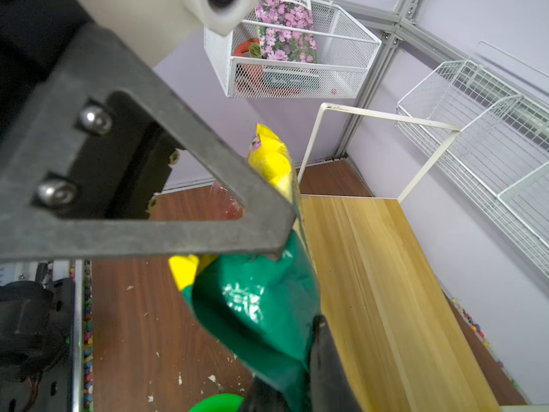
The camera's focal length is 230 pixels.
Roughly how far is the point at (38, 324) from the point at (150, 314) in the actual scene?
14.9 centimetres
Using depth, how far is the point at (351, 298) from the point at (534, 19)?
53.7 centimetres
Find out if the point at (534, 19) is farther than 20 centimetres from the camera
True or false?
true
